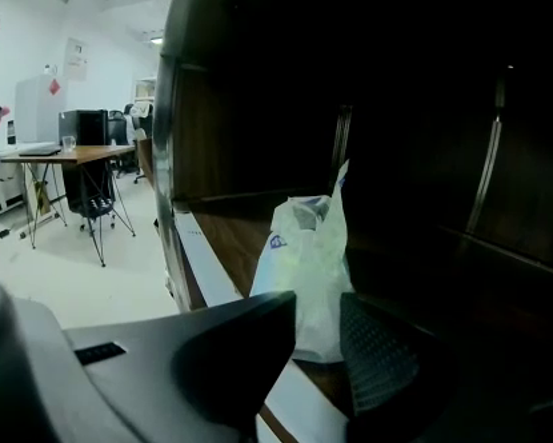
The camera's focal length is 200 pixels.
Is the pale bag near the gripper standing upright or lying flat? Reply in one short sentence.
It is standing upright.
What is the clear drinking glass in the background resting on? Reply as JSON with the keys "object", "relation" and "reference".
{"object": "clear glass", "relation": "on", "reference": "desk with a wooden top"}
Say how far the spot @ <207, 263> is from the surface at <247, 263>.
3.9 centimetres
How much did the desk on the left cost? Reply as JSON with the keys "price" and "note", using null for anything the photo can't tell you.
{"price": null, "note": "The photo can't show what the desk cost."}
